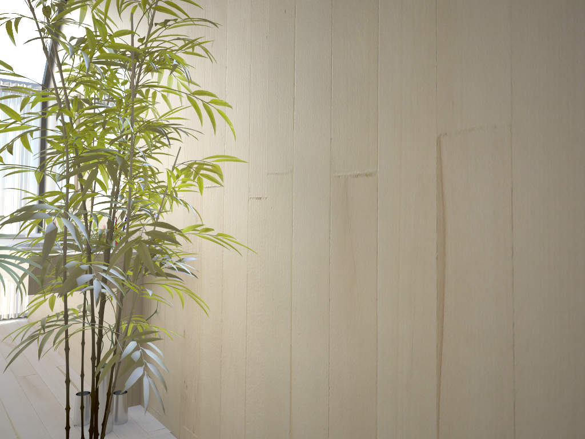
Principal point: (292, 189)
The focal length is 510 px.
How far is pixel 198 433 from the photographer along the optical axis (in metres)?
2.05

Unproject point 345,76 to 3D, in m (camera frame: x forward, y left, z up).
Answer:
(1.41, -0.15, 0.31)

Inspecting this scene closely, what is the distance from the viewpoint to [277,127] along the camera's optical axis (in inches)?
65.8

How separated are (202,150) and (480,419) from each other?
1.46 meters

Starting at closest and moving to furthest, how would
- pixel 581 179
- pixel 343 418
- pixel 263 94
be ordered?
pixel 581 179
pixel 343 418
pixel 263 94

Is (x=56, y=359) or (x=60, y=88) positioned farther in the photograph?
(x=56, y=359)

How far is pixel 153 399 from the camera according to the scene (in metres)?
2.43

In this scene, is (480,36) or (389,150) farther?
(389,150)

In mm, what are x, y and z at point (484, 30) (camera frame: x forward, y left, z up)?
(1067, -406, 336)

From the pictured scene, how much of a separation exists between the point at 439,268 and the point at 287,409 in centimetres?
75

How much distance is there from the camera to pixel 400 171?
1240mm

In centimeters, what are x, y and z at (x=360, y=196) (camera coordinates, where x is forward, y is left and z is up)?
(135, -18, -2)

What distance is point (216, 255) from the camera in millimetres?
1982

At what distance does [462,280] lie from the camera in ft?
3.57

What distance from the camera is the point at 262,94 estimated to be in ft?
5.76

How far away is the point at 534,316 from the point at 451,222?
254 mm

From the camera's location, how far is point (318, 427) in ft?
4.76

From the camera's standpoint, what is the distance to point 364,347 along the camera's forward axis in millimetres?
1316

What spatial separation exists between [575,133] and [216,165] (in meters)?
1.06

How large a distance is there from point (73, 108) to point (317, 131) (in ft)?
2.19

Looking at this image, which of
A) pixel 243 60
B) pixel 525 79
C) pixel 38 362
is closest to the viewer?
pixel 525 79

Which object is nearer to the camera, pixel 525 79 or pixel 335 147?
pixel 525 79

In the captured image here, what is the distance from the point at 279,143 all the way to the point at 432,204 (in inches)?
25.5
